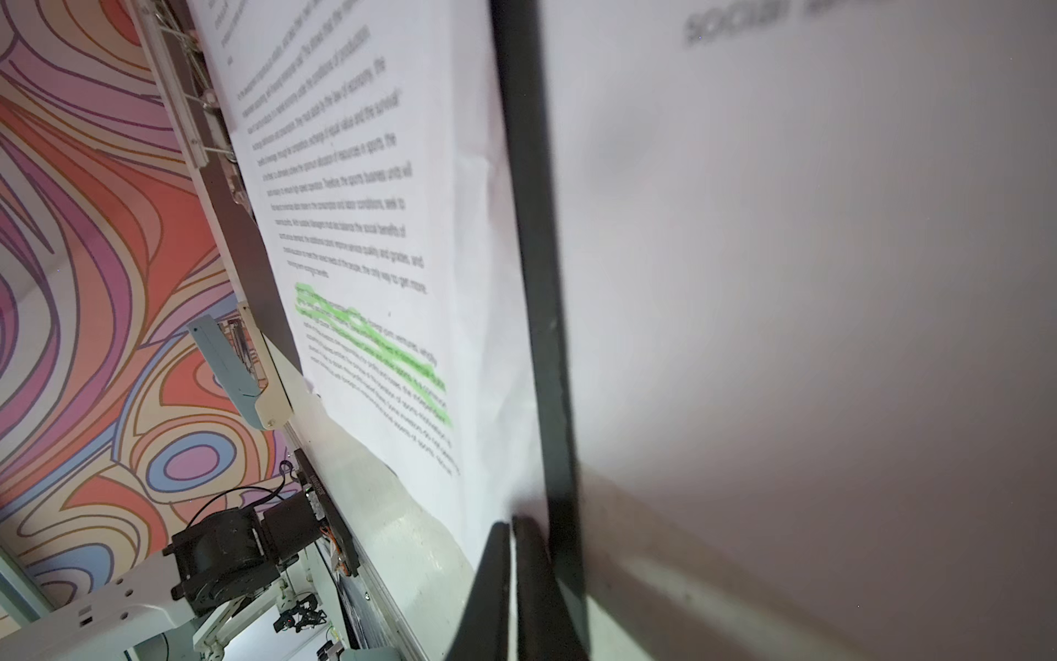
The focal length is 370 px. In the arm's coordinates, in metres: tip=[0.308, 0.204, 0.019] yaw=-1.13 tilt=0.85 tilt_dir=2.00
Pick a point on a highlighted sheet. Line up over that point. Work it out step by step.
Highlighted sheet: at (372, 229)
Where the gripper would land: (522, 524)
Error right in the image ~ -0.054 m
Error up in the image ~ 0.065 m
Image right, in the arm's axes = (cos(yaw), sin(yaw)) = (cos(-1.13), sin(-1.13)) = (0.427, -0.904)
Image up, in the arm's axes = (-sin(yaw), cos(yaw)) = (0.904, 0.427)
Move = error right * image right + error up * image up = -0.054 * (0.427, -0.904) + 0.065 * (0.904, 0.427) = (0.036, 0.077) m
New position = tip + move = (0.308, 0.204) + (0.036, 0.077) = (0.344, 0.281) m
Length of the move = sqrt(0.036**2 + 0.077**2) = 0.085 m
Lined up before moving (within 0.02 m)? 0.085 >= 0.02, so no
